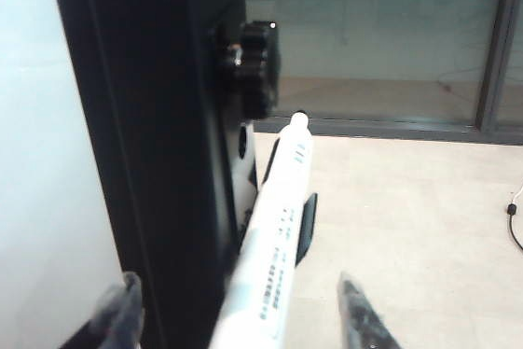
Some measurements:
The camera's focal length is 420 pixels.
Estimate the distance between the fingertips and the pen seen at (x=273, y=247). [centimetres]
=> 1.4 centimetres
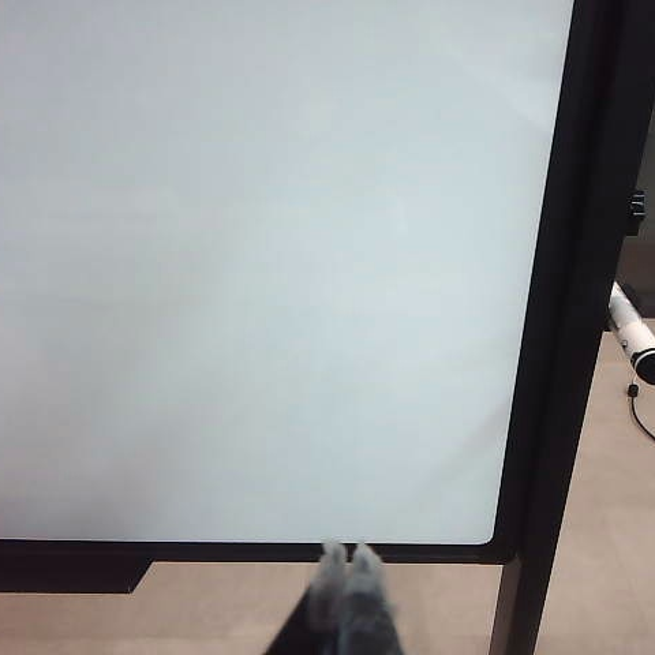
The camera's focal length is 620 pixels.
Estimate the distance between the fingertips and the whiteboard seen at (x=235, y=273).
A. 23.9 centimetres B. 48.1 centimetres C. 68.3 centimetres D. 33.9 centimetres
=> A.
